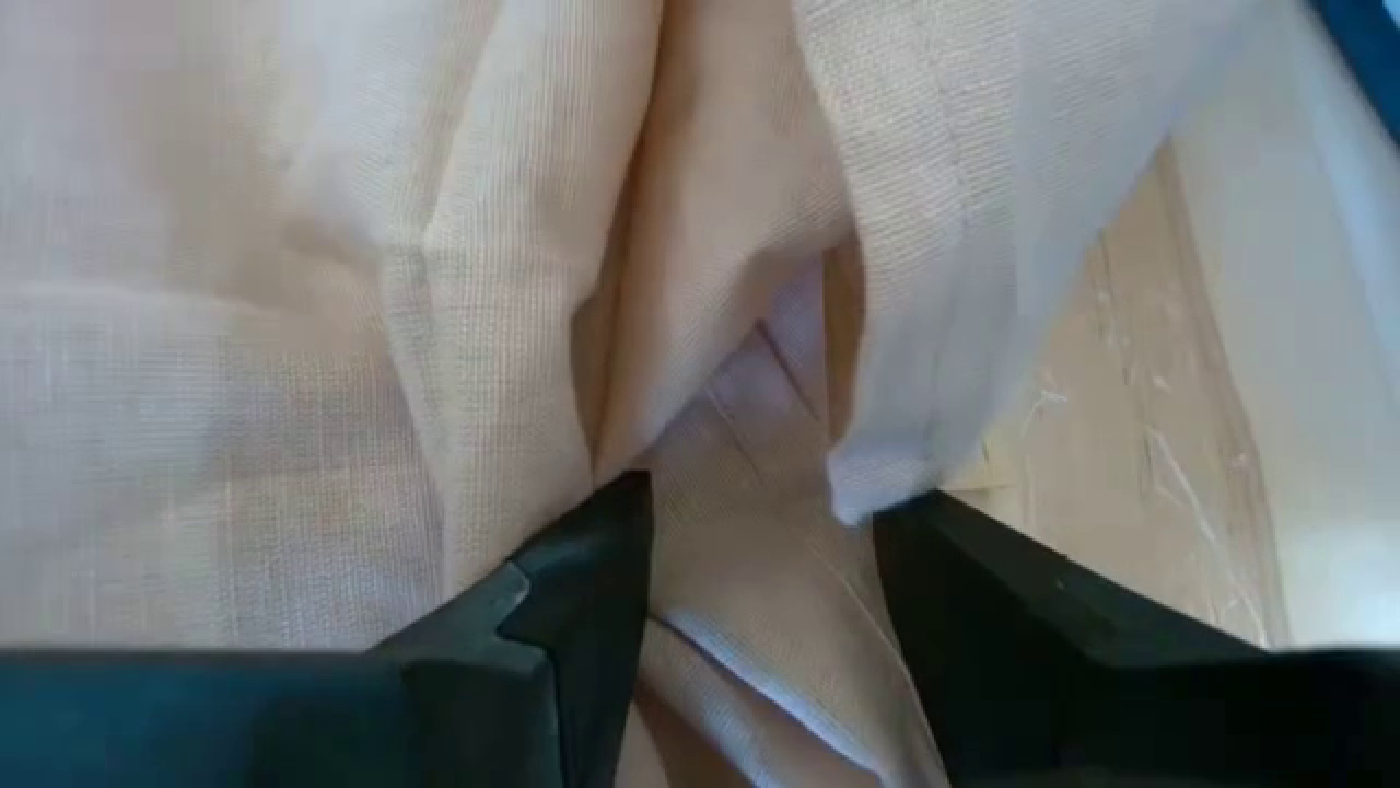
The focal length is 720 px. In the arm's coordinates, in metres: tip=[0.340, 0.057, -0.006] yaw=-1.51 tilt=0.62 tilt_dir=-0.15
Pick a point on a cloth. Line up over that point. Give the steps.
Cloth: at (449, 252)
Going straight down, the gripper lands at: (760, 520)
Gap right in the picture ≈ -0.045 m
Gap up in the picture ≈ 0.031 m
Picture right, in the arm's axes = (cos(yaw), sin(yaw)) = (cos(-1.51), sin(-1.51)) = (0.061, -0.998)
Picture up, in the arm's axes = (-sin(yaw), cos(yaw)) = (0.998, 0.061)
Move = gap right × picture right + gap up × picture up = -0.045 × (0.061, -0.998) + 0.031 × (0.998, 0.061) = (0.028, 0.047) m
Goal = tip + move = (0.340, 0.057) + (0.028, 0.047) = (0.368, 0.104) m
Length of the move = √(0.028² + 0.047²) = 0.055 m
Already lined up (within 0.02 m)? 0.055 ≥ 0.02, so no
